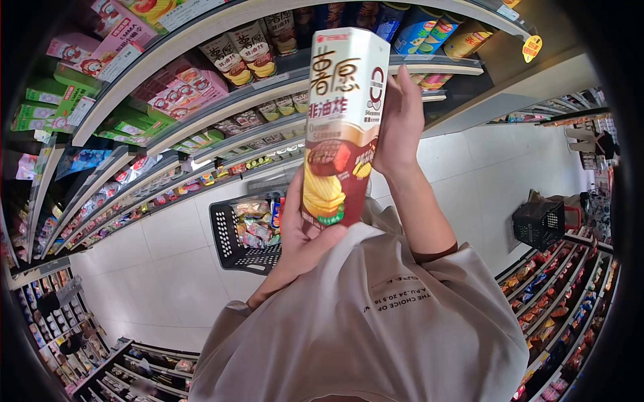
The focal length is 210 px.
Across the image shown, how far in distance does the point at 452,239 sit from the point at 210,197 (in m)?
1.60

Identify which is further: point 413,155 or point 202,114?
point 202,114

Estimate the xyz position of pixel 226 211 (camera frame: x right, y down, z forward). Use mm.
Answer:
(-510, -1, 1173)

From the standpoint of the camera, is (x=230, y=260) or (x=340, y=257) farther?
(x=230, y=260)

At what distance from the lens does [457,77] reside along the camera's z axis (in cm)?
57.6

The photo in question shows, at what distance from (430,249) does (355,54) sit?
30.0 centimetres

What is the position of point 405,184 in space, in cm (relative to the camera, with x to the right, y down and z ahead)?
(10.9, -3.2, 22.2)

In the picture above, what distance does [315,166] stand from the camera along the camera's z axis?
0.20m

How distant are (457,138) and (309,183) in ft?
5.76

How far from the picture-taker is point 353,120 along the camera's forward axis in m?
0.16

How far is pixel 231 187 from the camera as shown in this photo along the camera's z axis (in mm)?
1483

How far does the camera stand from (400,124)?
0.17 m

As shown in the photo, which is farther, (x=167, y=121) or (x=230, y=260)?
(x=230, y=260)

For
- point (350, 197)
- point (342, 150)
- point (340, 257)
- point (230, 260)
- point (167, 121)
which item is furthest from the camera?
point (230, 260)

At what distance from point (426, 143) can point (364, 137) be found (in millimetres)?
1562

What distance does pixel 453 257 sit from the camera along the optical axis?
267mm

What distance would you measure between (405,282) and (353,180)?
14.9 centimetres

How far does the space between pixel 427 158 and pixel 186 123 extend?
163.5 centimetres

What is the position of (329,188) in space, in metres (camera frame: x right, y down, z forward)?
(0.018, -0.023, 0.202)

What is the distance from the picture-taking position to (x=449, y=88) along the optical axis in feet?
2.13

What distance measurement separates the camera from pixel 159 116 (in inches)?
15.18

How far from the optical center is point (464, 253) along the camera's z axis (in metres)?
0.26

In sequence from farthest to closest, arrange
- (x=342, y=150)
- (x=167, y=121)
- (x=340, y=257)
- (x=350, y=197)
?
(x=167, y=121) > (x=340, y=257) > (x=350, y=197) > (x=342, y=150)
